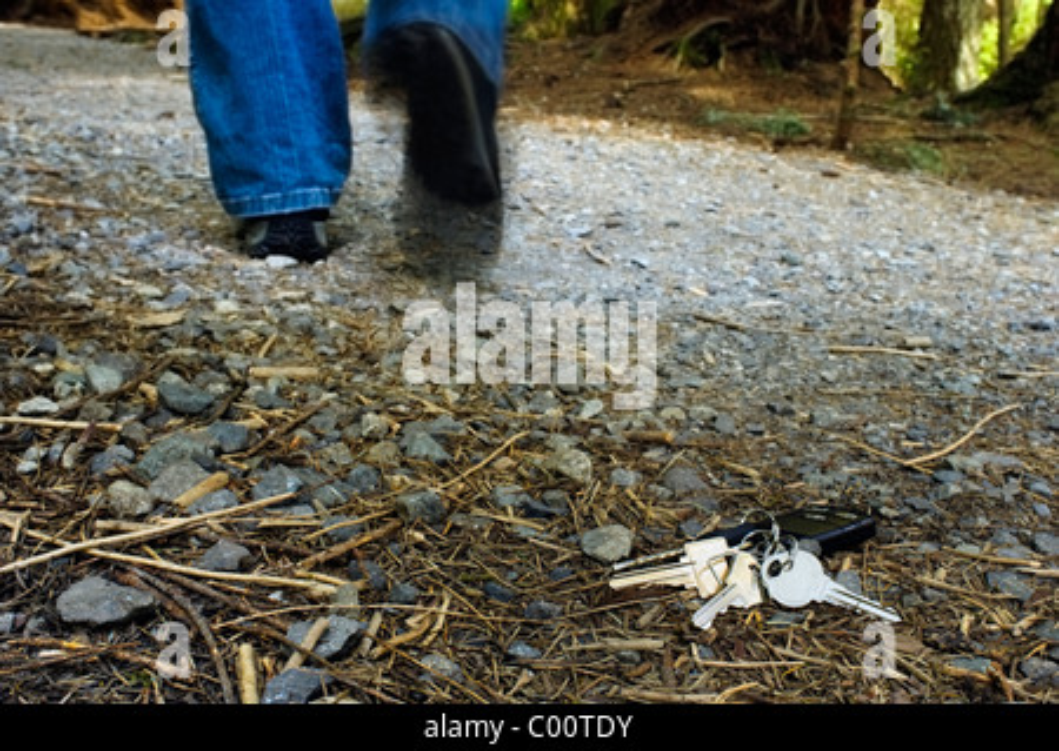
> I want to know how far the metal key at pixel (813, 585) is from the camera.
around 61.3cm
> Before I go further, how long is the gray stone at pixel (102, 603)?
around 3.7cm
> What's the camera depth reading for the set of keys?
around 61.2cm
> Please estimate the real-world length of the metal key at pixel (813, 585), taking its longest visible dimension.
around 6.0cm
